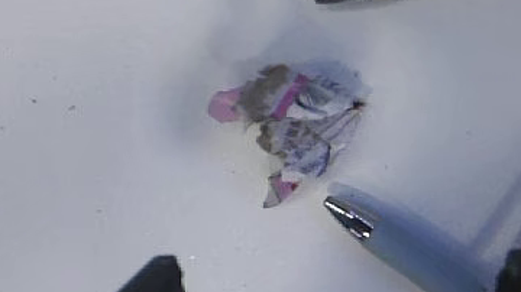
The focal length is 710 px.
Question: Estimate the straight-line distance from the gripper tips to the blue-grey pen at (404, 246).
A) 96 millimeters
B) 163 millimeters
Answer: A

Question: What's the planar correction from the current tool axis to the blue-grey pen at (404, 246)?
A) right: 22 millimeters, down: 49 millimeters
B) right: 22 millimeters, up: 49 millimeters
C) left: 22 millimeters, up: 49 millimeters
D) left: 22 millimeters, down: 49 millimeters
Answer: A

